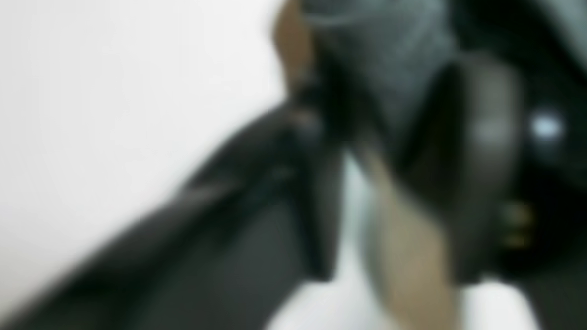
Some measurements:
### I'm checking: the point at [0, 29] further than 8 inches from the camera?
No.

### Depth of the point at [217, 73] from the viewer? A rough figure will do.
About 5 inches from the camera.

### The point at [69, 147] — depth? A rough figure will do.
Around 5 inches.

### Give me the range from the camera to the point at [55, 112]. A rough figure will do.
5 inches, roughly.

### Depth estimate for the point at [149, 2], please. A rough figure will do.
Roughly 5 inches from the viewpoint.

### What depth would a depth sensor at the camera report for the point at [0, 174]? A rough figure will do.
It's 5 inches away.

